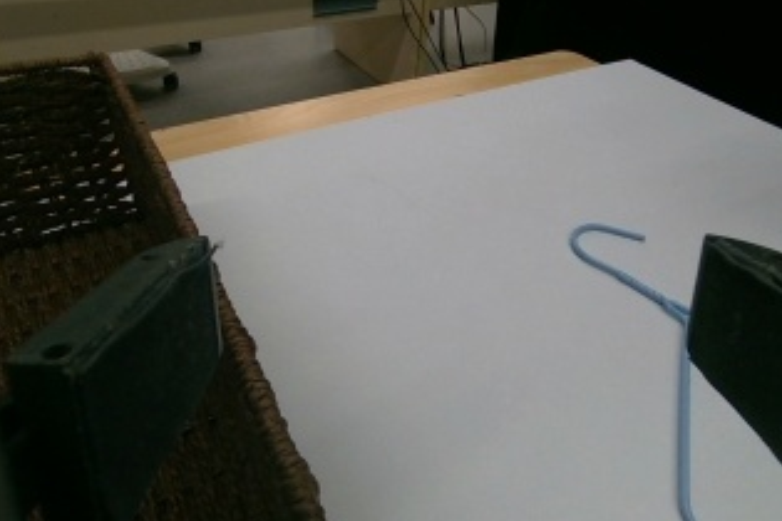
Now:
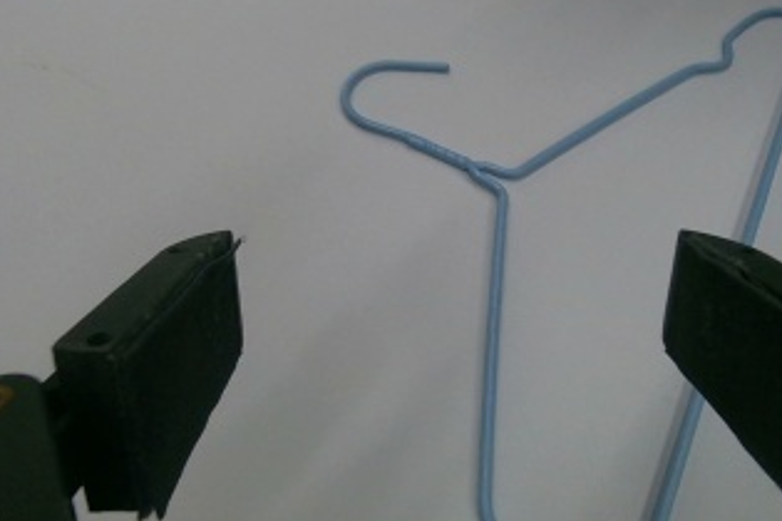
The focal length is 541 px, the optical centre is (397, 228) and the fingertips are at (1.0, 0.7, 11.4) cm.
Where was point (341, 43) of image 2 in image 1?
[569, 207]
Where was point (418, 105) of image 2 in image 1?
[624, 256]
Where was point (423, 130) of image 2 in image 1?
[630, 271]
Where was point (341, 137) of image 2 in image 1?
[568, 265]
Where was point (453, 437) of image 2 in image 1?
[657, 458]
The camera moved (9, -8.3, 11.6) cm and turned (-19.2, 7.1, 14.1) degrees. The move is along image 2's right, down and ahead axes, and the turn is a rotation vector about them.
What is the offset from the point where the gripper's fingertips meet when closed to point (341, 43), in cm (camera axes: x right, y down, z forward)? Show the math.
Match in image 1: (569, 207)
Lens distortion: small
With the camera's turn undone = (569, 207) rotated by (19.2, -7.1, -14.1) degrees = (475, -16)
Parallax in x = 475 - 341 = 134 px
Pixels from centre = 475 - 397 = 78 px
Depth = (focal length * move right - pixels from centre * move ahead) / parallax = (541 * 9 - 78 * 11.6) / 134 = (4869 - 904.8) / 134 = 3964.2 / 134 = 29.6 cm
Right of the camera = (x - centre x) * depth / focal length = (341 - 397) * 29.6 / 541 = -3.1 cm
Down from the camera = (y - centre y) * depth / focal length = (43 - 228) * 29.6 / 541 = -10.1 cm
From the fingertips = (right, down, depth) - fingertips = (-3.1, -10.1, 29.6) - (1.0, 0.7, 11.4) = (-4.1, -10.8, 18.2) cm
Is that point where the fingertips would close? no
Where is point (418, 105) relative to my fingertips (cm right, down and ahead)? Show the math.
Match in image 1: (624, 256)
Lens distortion: small
With the camera's turn undone = (624, 256) rotated by (19.2, -7.1, -14.1) degrees = (536, 25)
Parallax in x = 536 - 418 = 118 px
Pixels from centre = 536 - 397 = 139 px
Depth = (focal length * move right - pixels from centre * move ahead) / parallax = (541 * 9 - 139 * 11.6) / 118 = (4869 - 1612.4) / 118 = 3256.6 / 118 = 27.6 cm
Right of the camera = (x - centre x) * depth / focal length = (418 - 397) * 27.6 / 541 = 1.1 cm
Down from the camera = (y - centre y) * depth / focal length = (105 - 228) * 27.6 / 541 = -6.3 cm
From the fingertips = (right, down, depth) - fingertips = (1.1, -6.3, 27.6) - (1.0, 0.7, 11.4) = (0.1, -7.0, 16.2) cm
Is that point where the fingertips would close? no
